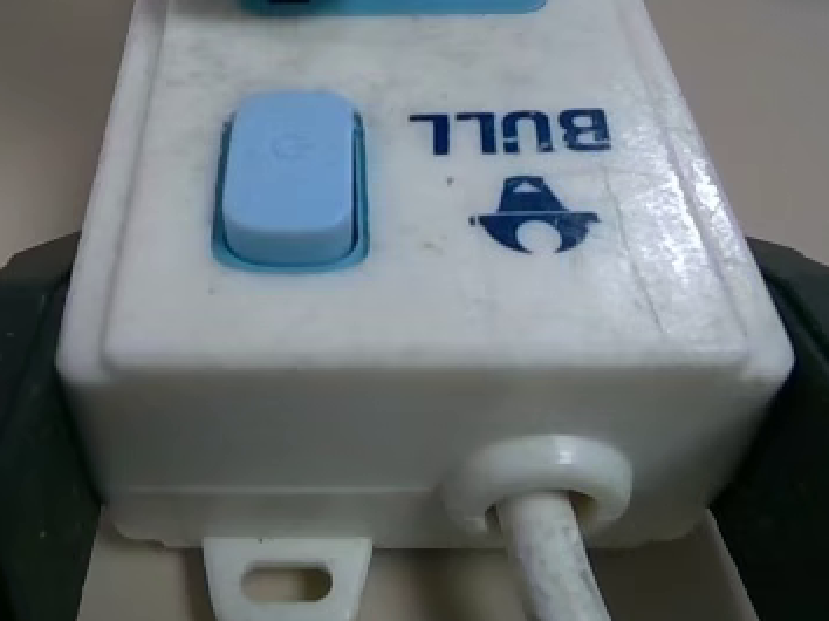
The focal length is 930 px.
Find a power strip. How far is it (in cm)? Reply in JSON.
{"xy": [502, 301], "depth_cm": 7.2}
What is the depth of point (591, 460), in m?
0.073
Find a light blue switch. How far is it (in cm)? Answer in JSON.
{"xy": [289, 188], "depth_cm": 7.6}
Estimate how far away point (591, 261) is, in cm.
7.4
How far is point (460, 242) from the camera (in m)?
0.076
